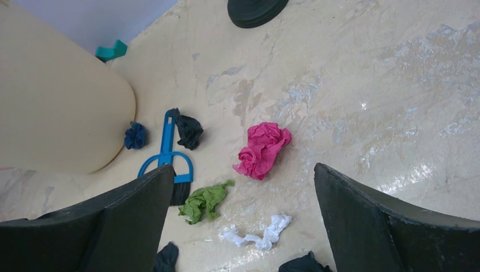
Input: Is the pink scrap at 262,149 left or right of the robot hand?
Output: right
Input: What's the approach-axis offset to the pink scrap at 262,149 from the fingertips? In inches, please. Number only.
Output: 4.0
